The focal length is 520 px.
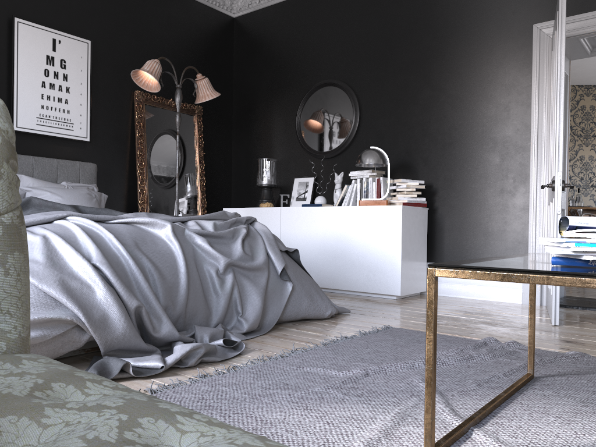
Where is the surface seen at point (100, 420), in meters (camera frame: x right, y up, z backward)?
(-0.21, -0.20, -0.56)

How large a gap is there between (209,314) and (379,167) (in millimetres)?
3226

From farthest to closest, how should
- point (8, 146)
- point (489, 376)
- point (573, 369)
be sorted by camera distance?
point (573, 369) → point (489, 376) → point (8, 146)

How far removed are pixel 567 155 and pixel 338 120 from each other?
7.95 ft

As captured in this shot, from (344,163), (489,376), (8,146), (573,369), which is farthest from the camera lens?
(344,163)

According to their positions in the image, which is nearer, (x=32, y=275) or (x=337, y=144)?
(x=32, y=275)

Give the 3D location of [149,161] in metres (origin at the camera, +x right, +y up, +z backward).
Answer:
(-1.71, 0.83, -5.95)

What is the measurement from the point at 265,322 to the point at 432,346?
197cm

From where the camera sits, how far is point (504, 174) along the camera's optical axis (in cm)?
483

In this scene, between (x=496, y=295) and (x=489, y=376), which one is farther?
(x=496, y=295)

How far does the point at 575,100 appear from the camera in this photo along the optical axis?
11369 millimetres

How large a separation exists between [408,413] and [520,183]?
3524 mm

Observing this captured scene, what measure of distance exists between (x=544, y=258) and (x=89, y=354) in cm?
215

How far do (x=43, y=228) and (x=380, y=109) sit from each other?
3984 millimetres

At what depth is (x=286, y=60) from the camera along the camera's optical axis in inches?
255

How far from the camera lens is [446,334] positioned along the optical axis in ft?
10.7

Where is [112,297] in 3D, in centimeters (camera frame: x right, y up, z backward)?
(-87, -30, -241)

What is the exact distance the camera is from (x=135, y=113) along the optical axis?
5.84m

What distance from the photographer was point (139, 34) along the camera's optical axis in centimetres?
591

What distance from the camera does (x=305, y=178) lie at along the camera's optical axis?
20.6 ft

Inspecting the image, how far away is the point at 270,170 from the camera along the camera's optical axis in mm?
6350

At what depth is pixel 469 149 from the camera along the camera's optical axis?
504 centimetres

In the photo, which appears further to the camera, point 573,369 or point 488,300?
point 488,300
